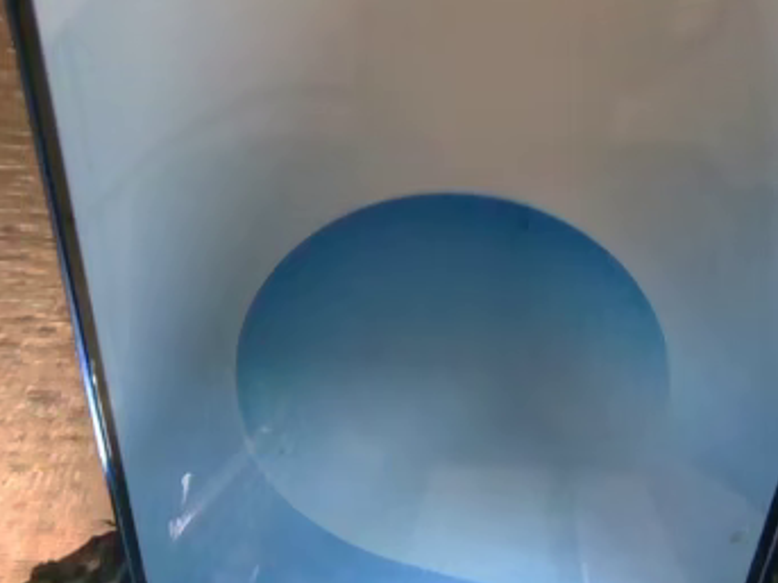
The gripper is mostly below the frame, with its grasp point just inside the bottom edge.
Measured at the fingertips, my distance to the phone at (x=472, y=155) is 57 mm.
